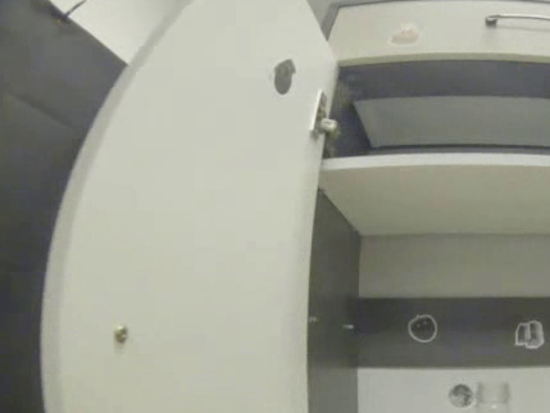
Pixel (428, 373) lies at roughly 21.6 inches from the camera.
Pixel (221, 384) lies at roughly 9.7 inches from the camera.
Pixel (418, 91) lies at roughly 21.0 inches from the camera.
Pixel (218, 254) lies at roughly 10.7 inches from the camera.
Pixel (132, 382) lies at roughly 7.2 inches from the camera.
